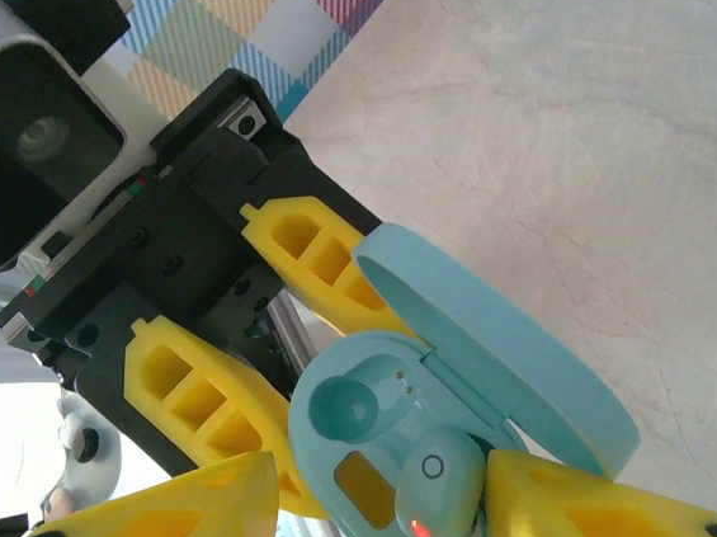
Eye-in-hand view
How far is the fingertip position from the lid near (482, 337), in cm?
4

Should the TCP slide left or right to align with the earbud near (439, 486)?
right

